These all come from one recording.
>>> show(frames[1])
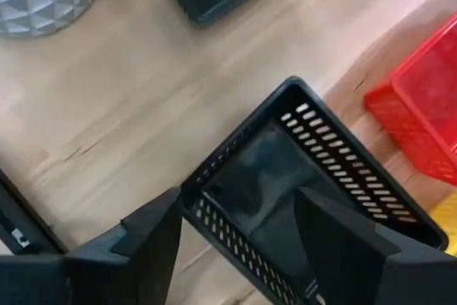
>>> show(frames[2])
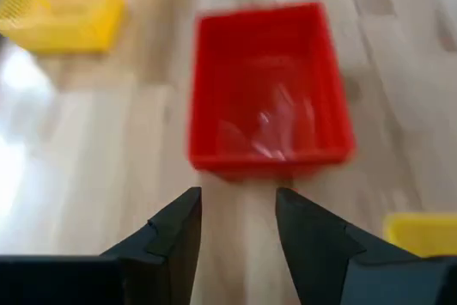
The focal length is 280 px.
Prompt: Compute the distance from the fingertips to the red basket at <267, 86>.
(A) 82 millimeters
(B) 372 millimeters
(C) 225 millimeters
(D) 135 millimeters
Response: (C)

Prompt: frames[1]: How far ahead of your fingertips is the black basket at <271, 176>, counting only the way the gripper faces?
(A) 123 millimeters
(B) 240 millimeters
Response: (A)

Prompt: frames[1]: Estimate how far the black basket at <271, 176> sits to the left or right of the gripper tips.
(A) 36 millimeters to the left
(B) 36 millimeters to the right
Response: (B)

